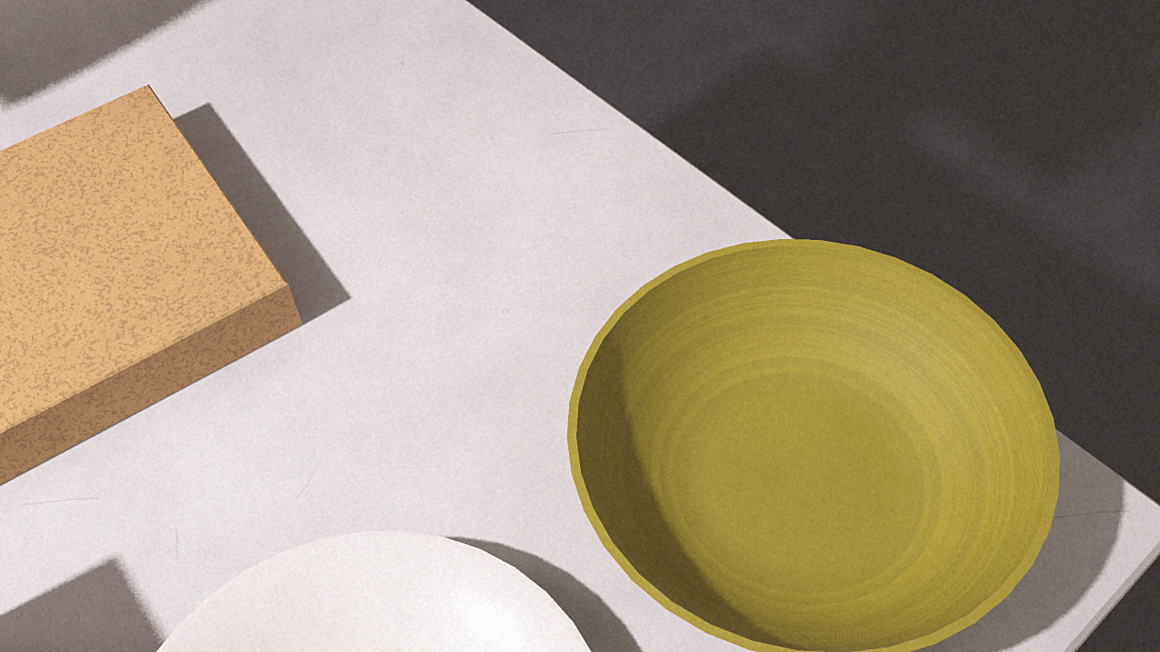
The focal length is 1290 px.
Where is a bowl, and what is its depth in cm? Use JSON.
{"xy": [813, 449], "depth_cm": 44.1}
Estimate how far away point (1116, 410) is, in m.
1.39
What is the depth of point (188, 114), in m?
0.55
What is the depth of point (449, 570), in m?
0.40
